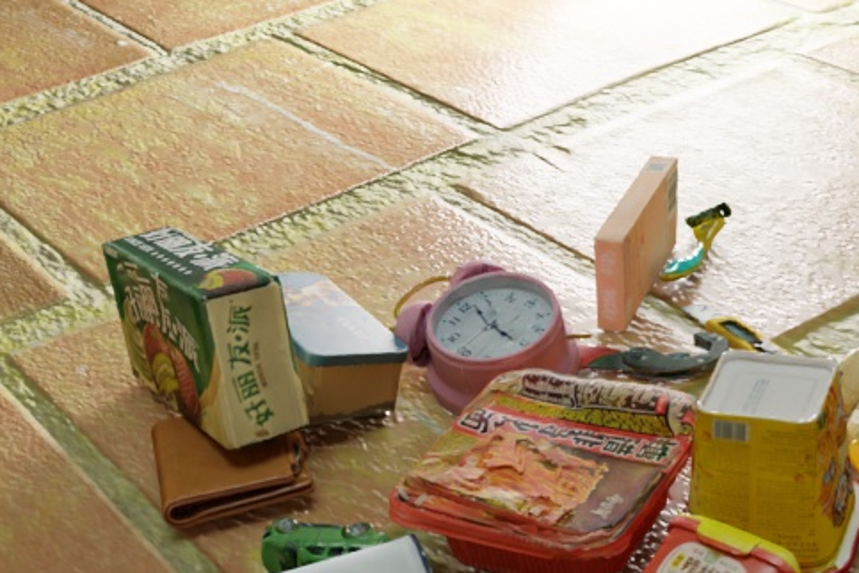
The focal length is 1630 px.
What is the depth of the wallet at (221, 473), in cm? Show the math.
Endpoints: (157, 477), (311, 477)
Actual size ≈ 11.1 cm
Size in the image = 311 − 157 = 154 px
Depth = focal length × actual size / size in the image = 1630 × 11.1 / 154 = 117.5 cm
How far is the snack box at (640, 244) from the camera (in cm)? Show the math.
Endpoints: (675, 158), (602, 330)
Actual size ≈ 15.3 cm
Size in the image = √((675 − 602)² + (330 − 158)²) = 187 px
Depth = focal length × actual size / size in the image = 1630 × 15.3 / 187 = 133.4 cm
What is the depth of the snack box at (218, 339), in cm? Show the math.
Endpoints: (175, 228), (232, 450)
Actual size ≈ 17.0 cm
Size in the image = √((232 − 175)² + (450 − 228)²) = 229 px
Depth = focal length × actual size / size in the image = 1630 × 17.0 / 229 = 121.0 cm
